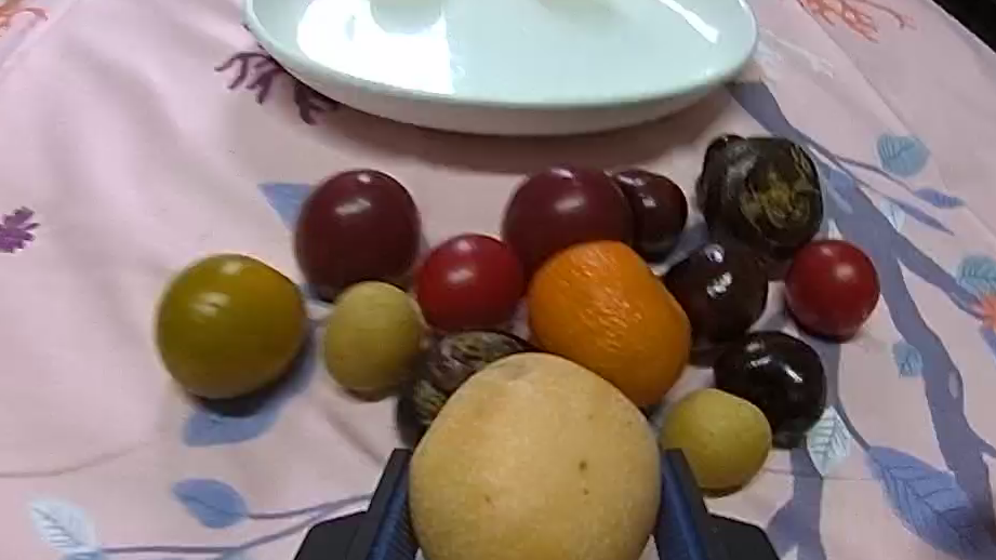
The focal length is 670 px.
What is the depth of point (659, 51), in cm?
32.0
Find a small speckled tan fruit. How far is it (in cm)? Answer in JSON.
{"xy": [536, 469], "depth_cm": 9.6}
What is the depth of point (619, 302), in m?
0.159
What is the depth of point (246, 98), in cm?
27.2
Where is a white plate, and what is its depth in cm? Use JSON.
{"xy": [482, 50], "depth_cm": 30.4}
